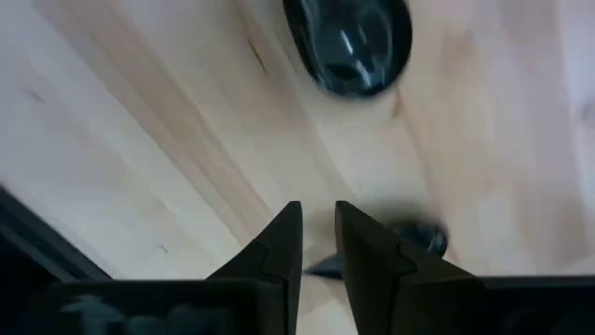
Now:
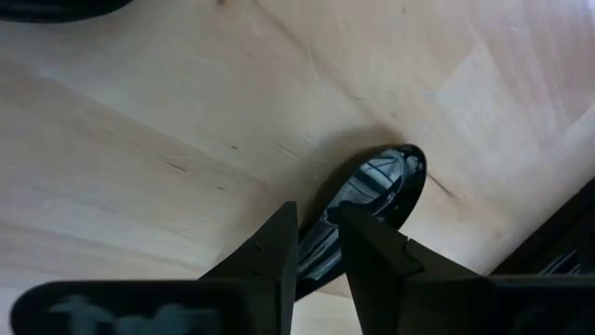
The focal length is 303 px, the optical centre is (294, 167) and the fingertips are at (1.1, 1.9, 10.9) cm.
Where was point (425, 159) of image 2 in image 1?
[447, 239]
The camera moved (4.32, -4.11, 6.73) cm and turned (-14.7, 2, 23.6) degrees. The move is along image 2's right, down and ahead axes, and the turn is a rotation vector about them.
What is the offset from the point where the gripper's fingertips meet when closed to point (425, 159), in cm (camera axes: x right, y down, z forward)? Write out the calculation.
In image 1: (447, 239)
Lens distortion: small
Corrected for the turn = (447, 239) rotated by (14.7, -2, -23.6) degrees = (434, 98)
Parallax in y = 98 - 159 = -61 px
Pixels from centre = 98 - 167 = -69 px
Depth = (focal length * move down - pixels from centre * move ahead) / parallax = (303 * (-4.11) - (-69) * 6.73) / (-61) = (-1245.33 - (-464.37)) / (-61) = -780.96 / (-61) = 12.8 cm
Right of the camera = (x - centre x) * depth / focal length = (425 - 294) * 12.8 / 303 = 5.5 cm
Down from the camera = (y - centre y) * depth / focal length = (159 - 167) * 12.8 / 303 = -0.3 cm
From the fingertips = (right, down, depth) - fingertips = (5.5, -0.3, 12.8) - (1.1, 1.9, 10.9) = (4.4, -2.2, 1.9) cm
Between the fingers? no
